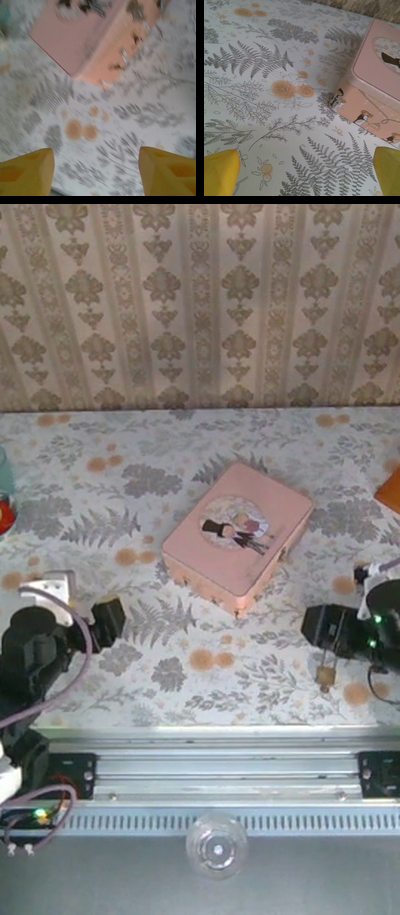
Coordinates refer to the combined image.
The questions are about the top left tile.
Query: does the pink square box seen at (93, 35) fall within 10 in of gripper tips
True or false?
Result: true
